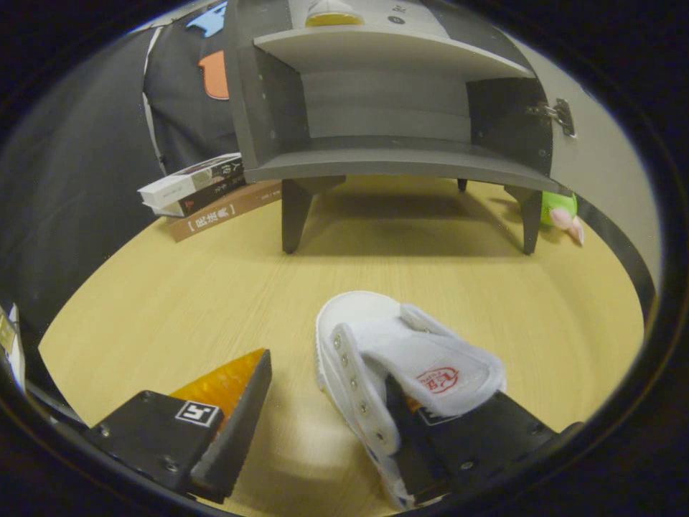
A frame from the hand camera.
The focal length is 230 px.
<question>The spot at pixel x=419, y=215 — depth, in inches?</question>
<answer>about 15.5 inches</answer>
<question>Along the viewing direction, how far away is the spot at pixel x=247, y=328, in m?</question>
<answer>about 0.193 metres</answer>
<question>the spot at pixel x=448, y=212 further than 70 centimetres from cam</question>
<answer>no</answer>
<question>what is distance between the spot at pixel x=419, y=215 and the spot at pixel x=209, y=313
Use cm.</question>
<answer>about 36.8 centimetres</answer>
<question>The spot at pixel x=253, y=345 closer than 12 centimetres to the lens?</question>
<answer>no</answer>
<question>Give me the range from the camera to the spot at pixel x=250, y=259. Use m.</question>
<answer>about 0.293 metres</answer>
